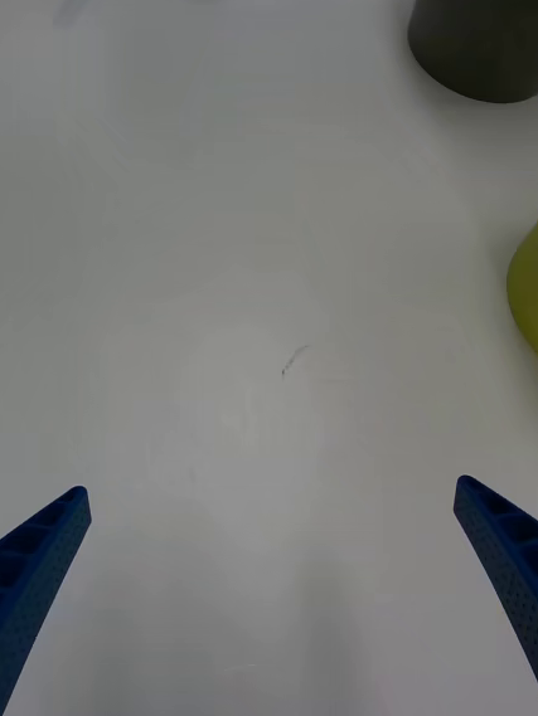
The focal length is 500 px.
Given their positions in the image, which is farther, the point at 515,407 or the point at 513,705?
the point at 515,407

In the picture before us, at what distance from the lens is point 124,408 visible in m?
0.33

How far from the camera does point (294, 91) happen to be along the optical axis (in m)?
0.46

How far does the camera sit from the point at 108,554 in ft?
0.97

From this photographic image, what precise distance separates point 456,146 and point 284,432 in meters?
0.33

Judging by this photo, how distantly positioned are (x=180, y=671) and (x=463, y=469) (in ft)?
0.72

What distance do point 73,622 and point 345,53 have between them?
1.757 feet

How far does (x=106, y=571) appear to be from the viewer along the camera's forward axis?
0.952ft

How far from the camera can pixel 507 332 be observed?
15.48 inches

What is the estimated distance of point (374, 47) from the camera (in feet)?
1.64

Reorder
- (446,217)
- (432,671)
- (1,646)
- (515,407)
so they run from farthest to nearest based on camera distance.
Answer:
(446,217), (515,407), (432,671), (1,646)

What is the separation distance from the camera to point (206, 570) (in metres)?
0.30

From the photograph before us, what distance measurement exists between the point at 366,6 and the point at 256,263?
1.142 ft

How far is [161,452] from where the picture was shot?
0.32 m

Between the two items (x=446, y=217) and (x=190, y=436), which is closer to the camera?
(x=190, y=436)

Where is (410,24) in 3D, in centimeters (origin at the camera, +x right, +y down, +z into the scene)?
(14.6, -34.5, 50.4)

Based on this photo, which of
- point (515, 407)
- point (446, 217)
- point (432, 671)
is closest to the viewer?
point (432, 671)

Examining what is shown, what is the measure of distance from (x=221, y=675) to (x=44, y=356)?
22.8 centimetres

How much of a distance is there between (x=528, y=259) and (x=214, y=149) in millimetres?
268

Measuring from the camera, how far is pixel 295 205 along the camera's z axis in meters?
0.41

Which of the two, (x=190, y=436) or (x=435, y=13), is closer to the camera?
(x=190, y=436)

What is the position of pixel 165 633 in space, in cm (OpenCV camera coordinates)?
(-5.9, 15.9, 28.3)

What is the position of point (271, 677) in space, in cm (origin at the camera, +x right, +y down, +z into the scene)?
(0.1, 18.2, 28.0)
